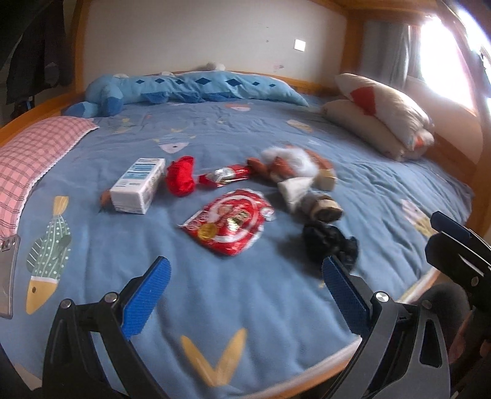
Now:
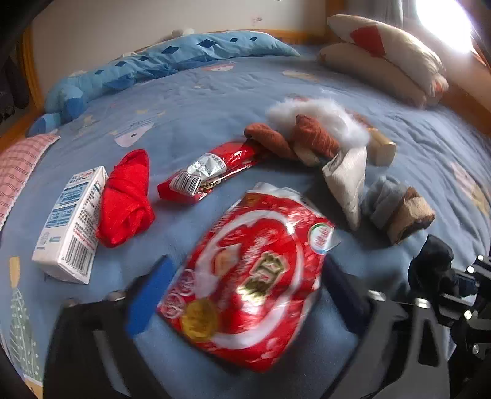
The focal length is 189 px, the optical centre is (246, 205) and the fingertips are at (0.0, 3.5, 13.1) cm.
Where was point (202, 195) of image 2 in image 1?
[220, 185]
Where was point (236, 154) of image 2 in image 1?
[240, 170]
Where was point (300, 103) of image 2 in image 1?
[282, 149]
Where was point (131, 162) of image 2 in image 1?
[185, 161]
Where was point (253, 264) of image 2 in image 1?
[236, 212]
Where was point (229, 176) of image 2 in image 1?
[235, 181]
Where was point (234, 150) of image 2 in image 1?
[239, 168]
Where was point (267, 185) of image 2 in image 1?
[252, 187]
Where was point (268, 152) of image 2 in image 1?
[257, 173]
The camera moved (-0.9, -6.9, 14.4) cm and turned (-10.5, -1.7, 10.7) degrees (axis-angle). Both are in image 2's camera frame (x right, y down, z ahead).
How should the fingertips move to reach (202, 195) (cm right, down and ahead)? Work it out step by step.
In image 1: (220, 185)
Lens distortion: small
With the camera's turn undone = (220, 185) rotated by (10.5, 1.7, -10.7) degrees = (218, 154)
Parallax in y = 154 - 195 = -41 px
Pixels from centre = 154 - 205 = -51 px
Depth = (focal length * move down - pixels from centre * move ahead) / parallax = (189 * (-6.9) - (-51) * 14.4) / (-41) = (-1304.1 - (-734.4)) / (-41) = -569.7 / (-41) = 13.9 cm
Right of the camera = (x - centre x) * depth / focal length = (202 - 246) * 13.9 / 189 = -3.2 cm
Down from the camera = (y - centre y) * depth / focal length = (195 - 205) * 13.9 / 189 = -0.7 cm
From the fingertips = (right, down, depth) - fingertips = (-3.2, -0.7, 13.9) - (0.0, 3.5, 13.1) = (-3.2, -4.2, 0.8) cm
If I closed now, would that point be between the fingertips? no
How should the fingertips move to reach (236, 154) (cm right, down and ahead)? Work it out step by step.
In image 1: (240, 170)
Lens distortion: too large to triangulate
Estimated depth ~ 15.6 cm
Right of the camera = (x - centre x) * depth / focal length = (236 - 246) * 15.6 / 189 = -0.8 cm
Down from the camera = (y - centre y) * depth / focal length = (154 - 205) * 15.6 / 189 = -4.2 cm
From the fingertips = (right, down, depth) - fingertips = (-0.8, -4.2, 15.6) - (0.0, 3.5, 13.1) = (-0.8, -7.7, 2.5) cm
If I closed now, would that point be between the fingertips? no
